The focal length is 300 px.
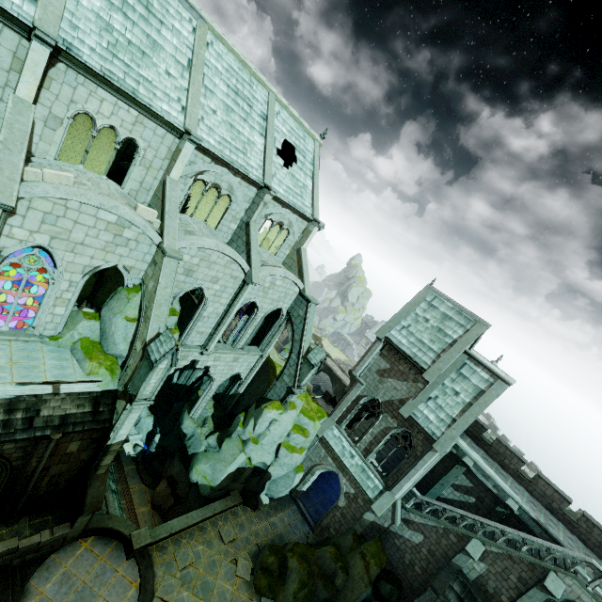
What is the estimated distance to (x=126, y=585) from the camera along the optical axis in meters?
15.7

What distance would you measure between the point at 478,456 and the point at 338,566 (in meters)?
13.0

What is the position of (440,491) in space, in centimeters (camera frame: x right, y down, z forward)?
(1073, 1463, 2312)

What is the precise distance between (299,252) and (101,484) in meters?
19.2

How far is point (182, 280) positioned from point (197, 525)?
16388mm

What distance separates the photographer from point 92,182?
13.4m

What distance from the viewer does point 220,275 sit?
18.3 metres

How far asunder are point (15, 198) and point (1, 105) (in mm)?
4465

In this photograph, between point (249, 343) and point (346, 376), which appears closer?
point (249, 343)

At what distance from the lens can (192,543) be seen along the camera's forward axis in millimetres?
18984

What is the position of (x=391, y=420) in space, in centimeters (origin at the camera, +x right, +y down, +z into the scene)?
(703, 928, 2330)

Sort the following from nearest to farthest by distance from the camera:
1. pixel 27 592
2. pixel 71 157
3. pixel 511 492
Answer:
pixel 27 592
pixel 511 492
pixel 71 157

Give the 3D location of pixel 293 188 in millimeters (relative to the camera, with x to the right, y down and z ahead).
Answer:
(-610, -8572, 22953)

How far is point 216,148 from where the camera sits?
17188 millimetres

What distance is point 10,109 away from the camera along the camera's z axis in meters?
10.8

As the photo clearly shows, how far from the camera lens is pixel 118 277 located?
28359 millimetres

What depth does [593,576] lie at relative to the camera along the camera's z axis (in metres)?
16.2

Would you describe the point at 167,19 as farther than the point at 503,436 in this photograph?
No

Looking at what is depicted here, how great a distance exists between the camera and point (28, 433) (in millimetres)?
12086

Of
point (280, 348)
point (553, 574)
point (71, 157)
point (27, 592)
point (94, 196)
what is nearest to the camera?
point (94, 196)

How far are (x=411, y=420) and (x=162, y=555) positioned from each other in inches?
710

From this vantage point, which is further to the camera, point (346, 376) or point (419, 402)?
point (346, 376)

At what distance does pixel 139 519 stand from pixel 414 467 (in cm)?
2280
